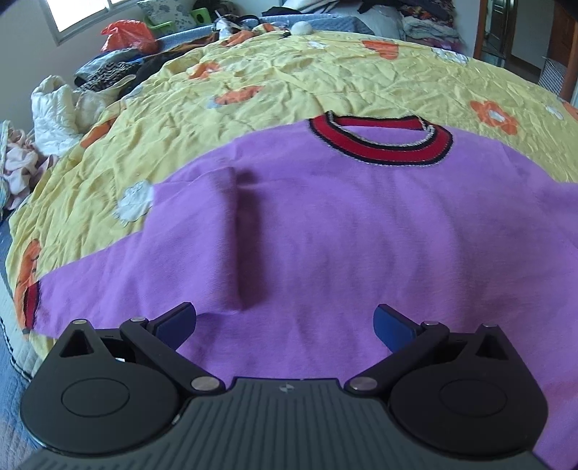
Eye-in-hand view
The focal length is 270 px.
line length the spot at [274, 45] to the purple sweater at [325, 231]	23in
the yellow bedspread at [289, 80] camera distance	16in
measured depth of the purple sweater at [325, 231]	9in
